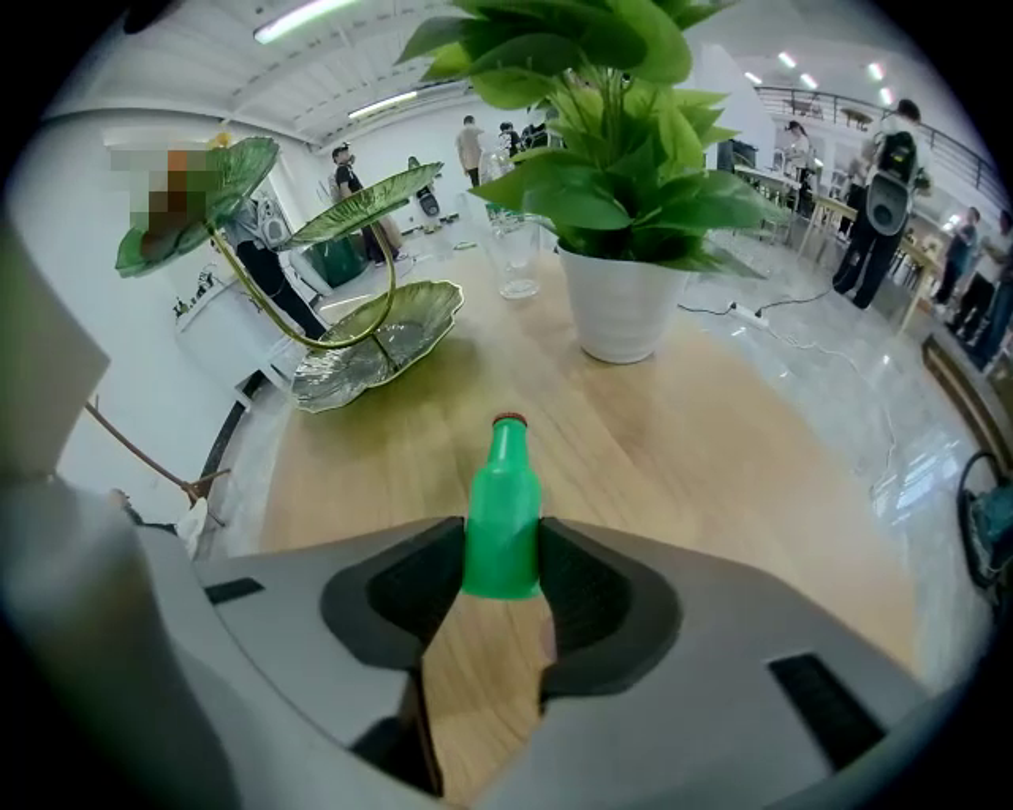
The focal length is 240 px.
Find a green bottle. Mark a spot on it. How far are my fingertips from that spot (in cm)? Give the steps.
Where the fingertips would meet: at (489, 514), depth ~ 10.7 cm
Green bottle: at (504, 530), depth ~ 9.7 cm
Forward = object depth - fingertip depth = 9.7 - 10.7 = -1.0 cm
Right of the fingertips ~ 0.7 cm
Down from the fingertips ~ 0.3 cm
Distance = sqrt(forward**2 + right**2 + down**2) = sqrt((-1.0)**2 + 0.7**2 + 0.3**2) = 1.3 cm
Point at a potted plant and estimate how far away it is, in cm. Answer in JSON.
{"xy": [621, 302], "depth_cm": 15.0}
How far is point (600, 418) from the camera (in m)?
0.173
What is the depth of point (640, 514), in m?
0.125
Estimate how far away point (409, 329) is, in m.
0.305
